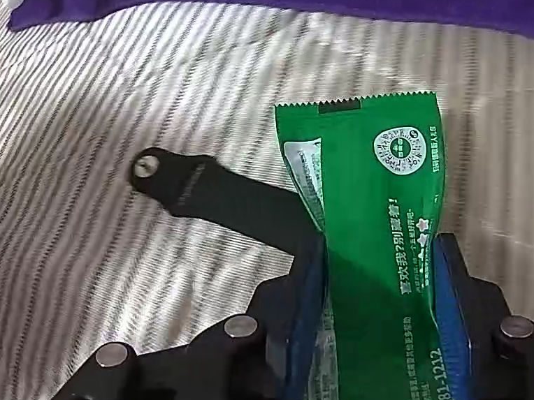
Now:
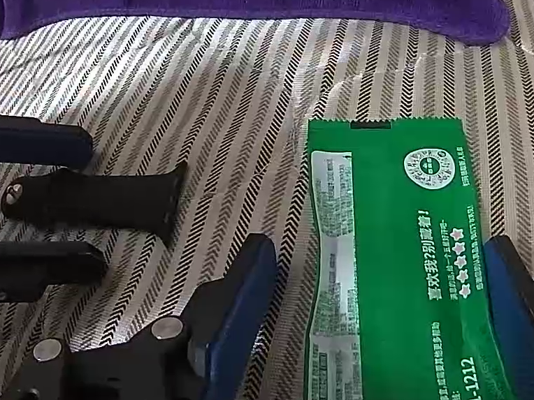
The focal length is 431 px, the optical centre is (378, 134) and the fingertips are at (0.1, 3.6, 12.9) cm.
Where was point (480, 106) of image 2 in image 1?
out of view
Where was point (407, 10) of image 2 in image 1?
out of view
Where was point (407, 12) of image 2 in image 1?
out of view
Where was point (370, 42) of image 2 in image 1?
[505, 57]
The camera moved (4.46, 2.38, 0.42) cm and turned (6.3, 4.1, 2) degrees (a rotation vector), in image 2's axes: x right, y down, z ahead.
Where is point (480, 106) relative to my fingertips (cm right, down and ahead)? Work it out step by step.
In image 1: out of view, so can't triangulate
Depth ≈ 16.0 cm
Right of the camera = (x - centre x) · depth / focal length = (480 - 378) · 16.0 / 431 = 3.8 cm
Down from the camera = (y - centre y) · depth / focal length = (106 - 134) · 16.0 / 431 = -1.0 cm
Offset = (right, down, depth) - fingertips = (3.8, -1.0, 16.0) - (0.1, 3.6, 12.9) = (3.7, -4.6, 3.1) cm
Between the fingers? no
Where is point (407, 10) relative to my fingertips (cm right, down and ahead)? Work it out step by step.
In image 1: out of view, so can't triangulate
Depth ≈ 18.4 cm
Right of the camera ≈ 1.3 cm
Down from the camera ≈ -5.5 cm
Offset = (right, down, depth) - fingertips = (1.3, -5.5, 18.4) - (0.1, 3.6, 12.9) = (1.2, -9.1, 5.5) cm
Between the fingers? no
